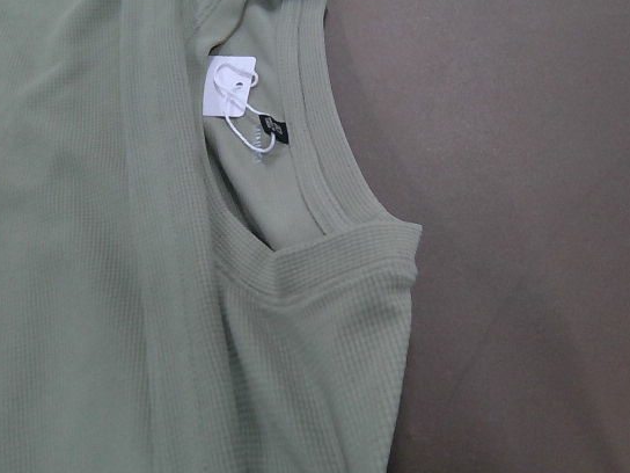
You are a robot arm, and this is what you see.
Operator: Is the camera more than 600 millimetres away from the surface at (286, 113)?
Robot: No.
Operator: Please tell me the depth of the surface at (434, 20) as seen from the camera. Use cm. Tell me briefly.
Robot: The depth of the surface at (434, 20) is 28.4 centimetres.
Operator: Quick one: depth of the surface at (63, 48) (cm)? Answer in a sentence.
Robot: The camera is separated from the surface at (63, 48) by 31.8 centimetres.
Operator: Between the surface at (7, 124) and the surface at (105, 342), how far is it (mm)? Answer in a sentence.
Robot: The segment joining the surface at (105, 342) and the surface at (7, 124) has a length of 148 millimetres.
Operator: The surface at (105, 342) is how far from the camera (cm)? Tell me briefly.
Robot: The surface at (105, 342) is at a depth of 24.5 centimetres.
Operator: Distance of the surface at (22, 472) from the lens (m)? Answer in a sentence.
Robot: Relative to the camera, the surface at (22, 472) sits at a depth of 0.230 metres.
